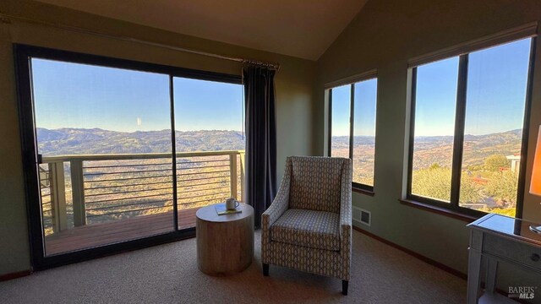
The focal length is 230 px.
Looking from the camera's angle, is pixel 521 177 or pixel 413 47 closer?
pixel 521 177

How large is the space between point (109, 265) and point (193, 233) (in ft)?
2.81

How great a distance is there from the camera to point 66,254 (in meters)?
2.15

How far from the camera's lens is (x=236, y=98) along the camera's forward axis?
306cm

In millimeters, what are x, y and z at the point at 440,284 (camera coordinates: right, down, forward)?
(1386, 1077, 1856)

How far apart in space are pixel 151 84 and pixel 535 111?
3291mm

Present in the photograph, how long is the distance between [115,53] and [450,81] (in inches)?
125

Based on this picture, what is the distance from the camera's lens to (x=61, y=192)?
2309 mm

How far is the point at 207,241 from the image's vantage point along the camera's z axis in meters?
1.98

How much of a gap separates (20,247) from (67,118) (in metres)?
1.19

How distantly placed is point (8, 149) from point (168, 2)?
189 cm

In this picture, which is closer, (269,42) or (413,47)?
(413,47)

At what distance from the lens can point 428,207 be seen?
217 centimetres

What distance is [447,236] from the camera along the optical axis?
2.02m

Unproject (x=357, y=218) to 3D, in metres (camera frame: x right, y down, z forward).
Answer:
(1.11, 0.84, 2.90)

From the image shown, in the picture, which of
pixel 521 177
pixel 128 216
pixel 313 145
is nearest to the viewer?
pixel 521 177

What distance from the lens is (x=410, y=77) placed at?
2.34 m

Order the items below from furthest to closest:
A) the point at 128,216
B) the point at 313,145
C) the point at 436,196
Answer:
the point at 313,145 → the point at 128,216 → the point at 436,196

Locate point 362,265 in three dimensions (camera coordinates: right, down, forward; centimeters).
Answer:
(86, 106, 213)

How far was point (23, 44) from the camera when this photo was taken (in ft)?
6.26

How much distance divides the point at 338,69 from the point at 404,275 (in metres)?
2.48

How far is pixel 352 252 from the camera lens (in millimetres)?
2385

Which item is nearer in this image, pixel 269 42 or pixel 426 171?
pixel 426 171
